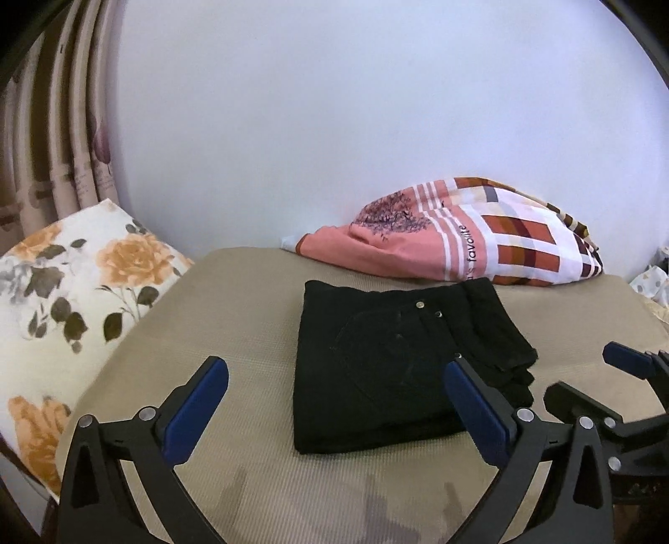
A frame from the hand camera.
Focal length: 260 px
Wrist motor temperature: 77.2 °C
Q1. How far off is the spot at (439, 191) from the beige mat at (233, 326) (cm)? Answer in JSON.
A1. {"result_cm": 49}

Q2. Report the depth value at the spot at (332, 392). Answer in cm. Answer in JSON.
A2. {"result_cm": 22}

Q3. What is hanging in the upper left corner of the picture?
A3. It is a brownish curtain with vertical folds.

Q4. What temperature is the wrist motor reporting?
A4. The wrist motor is reporting 77.2 °C.

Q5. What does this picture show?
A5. It shows black gripper jaws with blue pads in front of a beige surface holding a folded dark garment and a bundle of patterned fabric.

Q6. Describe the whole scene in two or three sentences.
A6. A folded dark garment lies on a beige ribbed surface, with a bundle of pink, white and brown patterned fabric behind it against a pale wall. On the left are a white cloth with orange flowers and a striped brownish curtain. Black gripper parts with blue pads reach in from the bottom and right edges.

